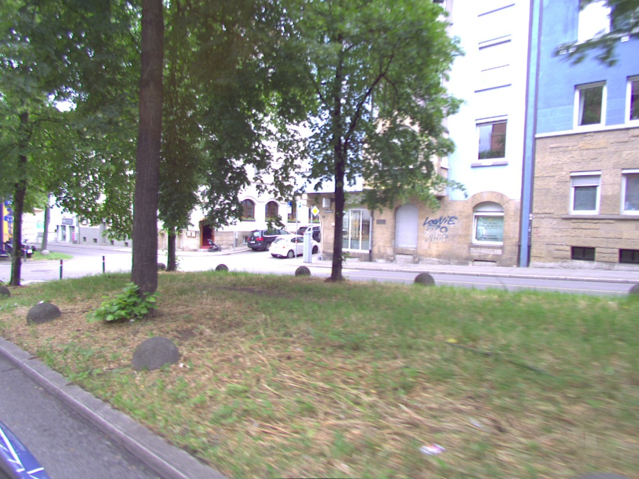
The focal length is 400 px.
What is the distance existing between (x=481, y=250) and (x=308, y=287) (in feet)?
37.7

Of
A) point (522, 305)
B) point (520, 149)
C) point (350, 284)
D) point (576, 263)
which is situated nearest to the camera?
point (522, 305)

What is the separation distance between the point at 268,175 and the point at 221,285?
116 inches

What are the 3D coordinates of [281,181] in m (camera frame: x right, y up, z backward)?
(-0.97, 1.45, -10.14)

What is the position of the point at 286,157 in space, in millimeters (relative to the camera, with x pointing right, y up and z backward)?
(-863, 2067, -10247)

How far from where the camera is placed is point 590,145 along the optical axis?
586 inches

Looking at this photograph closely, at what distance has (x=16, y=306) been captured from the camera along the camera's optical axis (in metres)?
8.19

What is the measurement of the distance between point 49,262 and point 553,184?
27.1 m

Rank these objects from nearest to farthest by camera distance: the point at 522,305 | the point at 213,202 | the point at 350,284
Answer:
the point at 522,305 < the point at 213,202 < the point at 350,284

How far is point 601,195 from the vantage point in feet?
48.8

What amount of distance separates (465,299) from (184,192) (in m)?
6.42

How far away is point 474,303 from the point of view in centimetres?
632

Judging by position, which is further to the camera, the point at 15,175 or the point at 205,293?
the point at 15,175

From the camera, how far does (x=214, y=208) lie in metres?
7.85

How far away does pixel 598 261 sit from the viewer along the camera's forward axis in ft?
48.6

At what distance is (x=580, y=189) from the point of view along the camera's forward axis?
1533 cm

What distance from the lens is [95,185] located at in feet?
34.9

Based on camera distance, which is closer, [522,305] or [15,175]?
[522,305]

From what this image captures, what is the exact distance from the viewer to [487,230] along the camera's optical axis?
705 inches

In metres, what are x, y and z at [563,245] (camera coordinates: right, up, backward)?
(9.50, -0.23, -15.57)

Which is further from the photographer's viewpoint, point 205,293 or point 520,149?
point 520,149

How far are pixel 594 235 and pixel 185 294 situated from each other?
14.7 m

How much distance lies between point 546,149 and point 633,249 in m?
4.69
